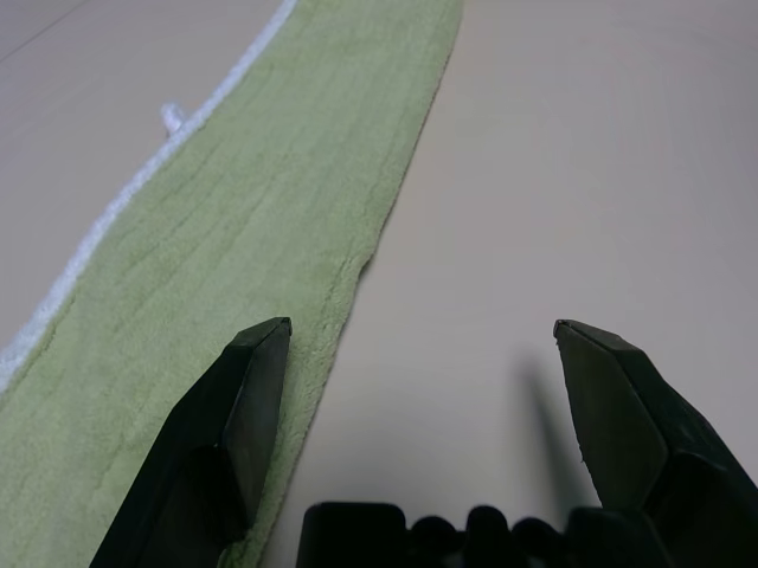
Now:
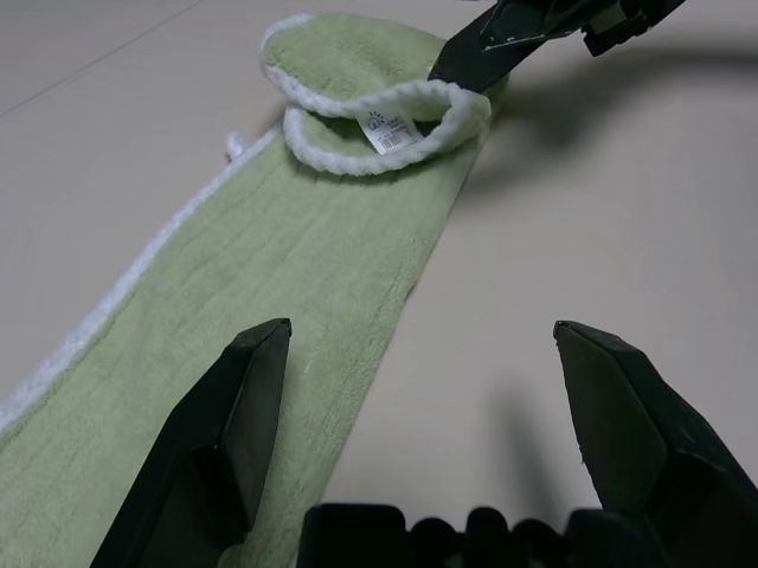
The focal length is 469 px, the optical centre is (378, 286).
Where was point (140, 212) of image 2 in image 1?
[74, 206]
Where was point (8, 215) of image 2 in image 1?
out of view
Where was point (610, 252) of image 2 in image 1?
[572, 204]
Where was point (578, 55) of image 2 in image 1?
out of view
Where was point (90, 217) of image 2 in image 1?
[20, 217]
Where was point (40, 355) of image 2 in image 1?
out of view
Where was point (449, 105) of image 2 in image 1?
moved
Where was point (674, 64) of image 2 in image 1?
out of view
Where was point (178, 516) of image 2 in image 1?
on the gripper
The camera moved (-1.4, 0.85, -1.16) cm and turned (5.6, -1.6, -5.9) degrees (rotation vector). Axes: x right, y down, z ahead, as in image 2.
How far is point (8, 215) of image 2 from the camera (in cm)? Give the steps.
Same point in image 1: out of view, so can't triangulate
Estimated depth ≈ 27.3 cm
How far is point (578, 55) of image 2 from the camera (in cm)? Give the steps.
Same point in image 1: out of view, so can't triangulate
Estimated depth ≈ 33.2 cm
